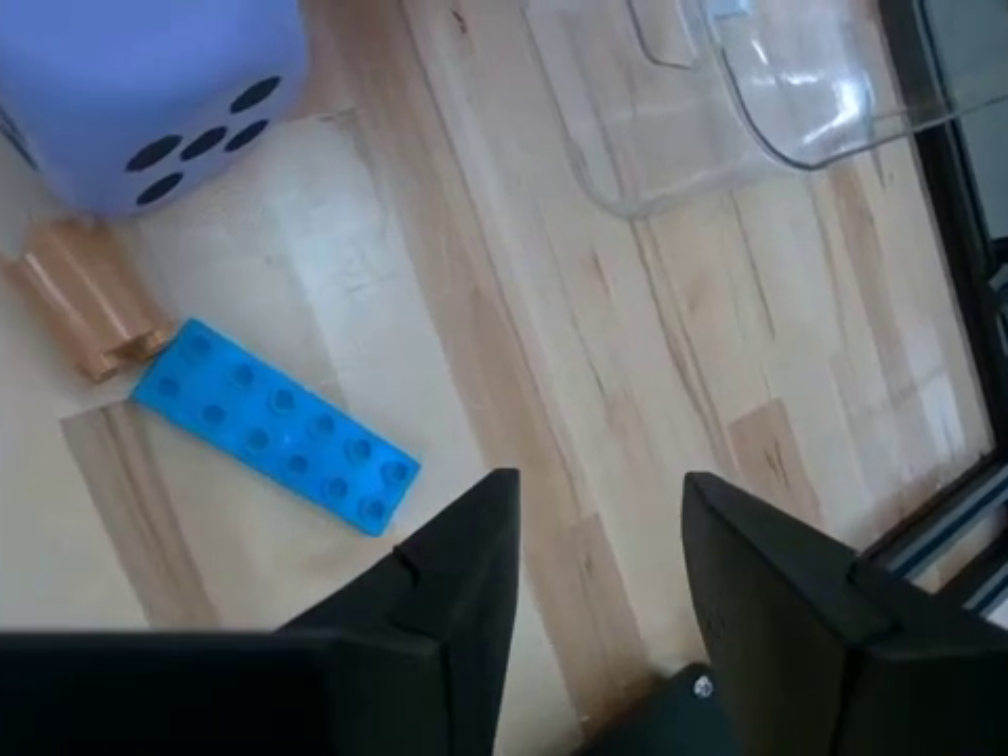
Q: Depth reading at the flat blue brick, in cm?
A: It's about 23.8 centimetres away.
Q: Set the gripper width for the flat blue brick: how wide is it, in cm?
A: I'd put it at 3.3 centimetres.
Q: The purple dotted die near (122, 74) to the flat blue brick near (278, 427), how far, in cm?
A: Somewhere around 11.8 centimetres.
Q: Estimate the distance from the camera to the purple dotted die. In cm, please.
A: That's 16.0 centimetres.
Q: Before I go further, how long is the flat blue brick, in cm?
A: It's about 9.7 centimetres long.
